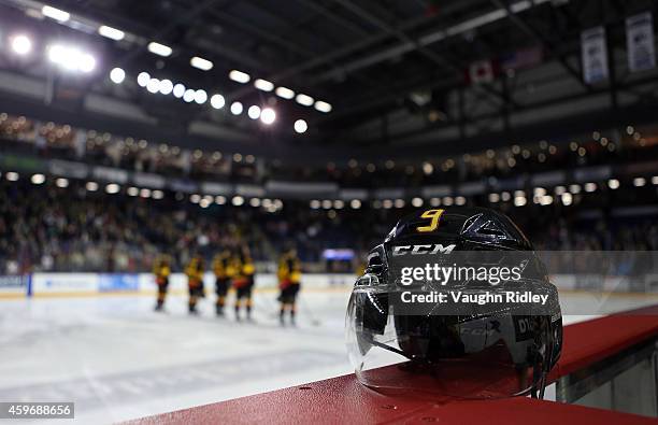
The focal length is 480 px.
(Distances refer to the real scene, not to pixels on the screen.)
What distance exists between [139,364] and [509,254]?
4.92m

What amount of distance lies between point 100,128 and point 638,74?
2157cm

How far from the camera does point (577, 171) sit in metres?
20.7

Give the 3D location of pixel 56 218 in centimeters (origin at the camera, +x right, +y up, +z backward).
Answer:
(-1037, -25, -1827)

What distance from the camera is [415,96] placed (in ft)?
70.4

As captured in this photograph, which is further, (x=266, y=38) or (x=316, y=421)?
(x=266, y=38)

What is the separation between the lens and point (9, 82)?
19.8 metres

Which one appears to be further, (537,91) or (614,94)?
(537,91)

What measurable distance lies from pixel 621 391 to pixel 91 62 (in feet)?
44.6

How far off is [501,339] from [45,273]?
1454 centimetres

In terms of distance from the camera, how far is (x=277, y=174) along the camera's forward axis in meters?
26.1

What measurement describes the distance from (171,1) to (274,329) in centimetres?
1025

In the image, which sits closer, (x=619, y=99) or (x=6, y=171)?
(x=6, y=171)

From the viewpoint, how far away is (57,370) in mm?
4809

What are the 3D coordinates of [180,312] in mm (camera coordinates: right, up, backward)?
(-3419, -2296, -11023)

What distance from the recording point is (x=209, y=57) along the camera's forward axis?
14508 millimetres

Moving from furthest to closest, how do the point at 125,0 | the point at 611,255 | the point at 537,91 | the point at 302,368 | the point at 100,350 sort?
the point at 537,91 → the point at 125,0 → the point at 611,255 → the point at 100,350 → the point at 302,368

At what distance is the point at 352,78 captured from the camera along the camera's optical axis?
21016 mm

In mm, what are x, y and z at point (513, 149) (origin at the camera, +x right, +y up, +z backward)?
(7993, 2750, -20812)

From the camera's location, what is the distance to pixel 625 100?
70.4 ft

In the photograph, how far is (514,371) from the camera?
1170 mm

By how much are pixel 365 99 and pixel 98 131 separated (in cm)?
1051

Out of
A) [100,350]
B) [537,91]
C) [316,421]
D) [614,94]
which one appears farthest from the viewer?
[537,91]
